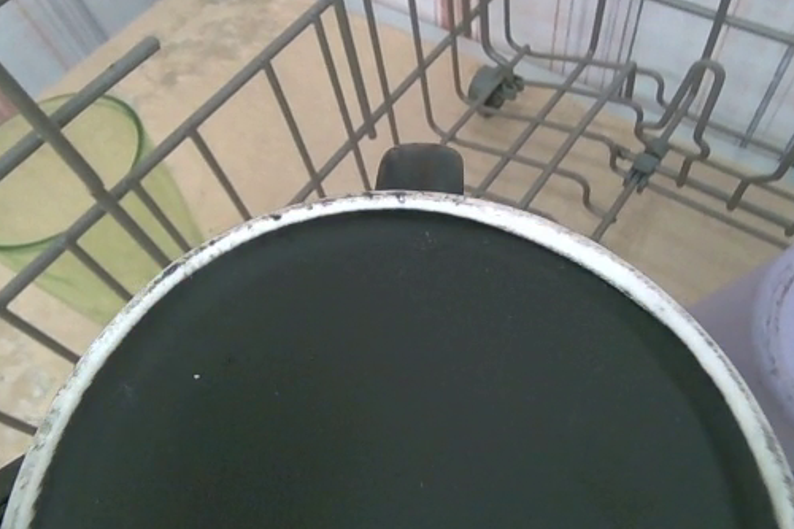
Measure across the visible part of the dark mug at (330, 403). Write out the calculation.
Actual size ≈ 7.8 cm
Endpoints: (54, 403), (756, 403)
Size in pixels = 756 - 54 = 702 px
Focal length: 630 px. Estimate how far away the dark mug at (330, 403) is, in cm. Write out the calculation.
Depth = focal length * actual size / size in pixels = 630 * 7.8 / 702 = 7.0 cm
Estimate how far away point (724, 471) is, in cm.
6.7
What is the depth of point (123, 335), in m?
0.073
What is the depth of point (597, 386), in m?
0.071
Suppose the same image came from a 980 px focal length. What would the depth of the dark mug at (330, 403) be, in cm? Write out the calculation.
Depth = focal length * actual size / size in pixels = 980 * 7.8 / 702 = 10.9 cm
